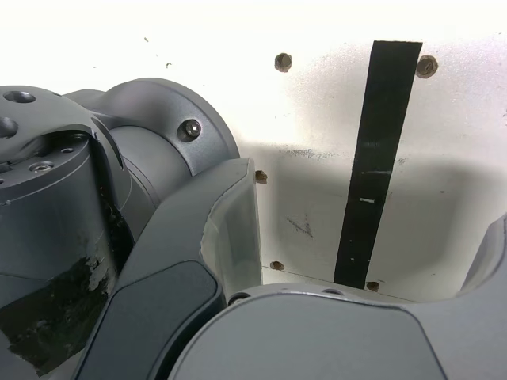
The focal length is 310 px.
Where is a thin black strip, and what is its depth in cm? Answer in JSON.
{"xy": [393, 59], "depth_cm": 13.7}
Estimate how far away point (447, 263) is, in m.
0.18
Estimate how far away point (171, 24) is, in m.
0.16
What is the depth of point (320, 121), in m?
0.16
